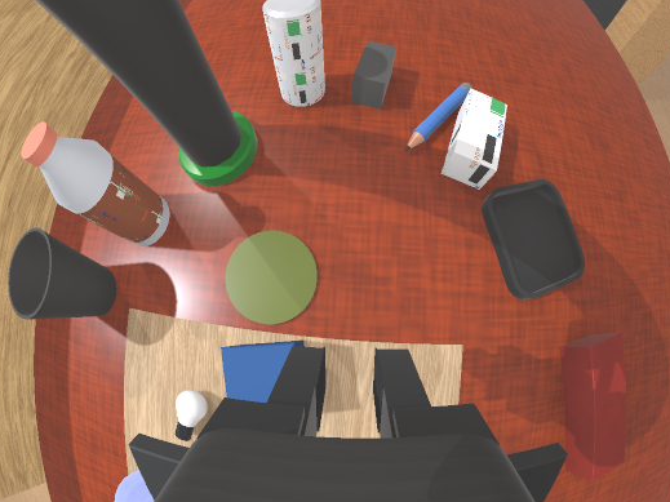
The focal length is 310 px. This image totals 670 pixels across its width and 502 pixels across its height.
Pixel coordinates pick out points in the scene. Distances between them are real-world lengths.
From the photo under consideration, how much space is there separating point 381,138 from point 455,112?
0.343 feet

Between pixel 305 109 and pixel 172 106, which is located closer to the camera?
pixel 172 106

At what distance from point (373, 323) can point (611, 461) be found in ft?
1.018

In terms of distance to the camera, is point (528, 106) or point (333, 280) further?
point (528, 106)

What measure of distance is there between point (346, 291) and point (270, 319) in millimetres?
75

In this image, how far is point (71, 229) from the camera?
1.019 feet

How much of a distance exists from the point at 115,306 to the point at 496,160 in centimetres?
42.8

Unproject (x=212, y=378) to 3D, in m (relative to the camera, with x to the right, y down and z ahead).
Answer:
(-0.119, 0.122, 0.267)

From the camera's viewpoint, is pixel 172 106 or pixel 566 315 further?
pixel 566 315

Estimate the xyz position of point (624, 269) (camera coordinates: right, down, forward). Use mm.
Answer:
(372, 25, 279)

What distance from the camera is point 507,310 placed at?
0.276 meters

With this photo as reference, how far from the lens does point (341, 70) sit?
1.156 feet

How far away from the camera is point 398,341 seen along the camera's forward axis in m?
0.273

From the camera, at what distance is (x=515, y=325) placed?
271 mm

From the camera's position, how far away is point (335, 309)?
0.282 m

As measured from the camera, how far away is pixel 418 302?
0.922 feet

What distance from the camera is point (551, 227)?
292 millimetres
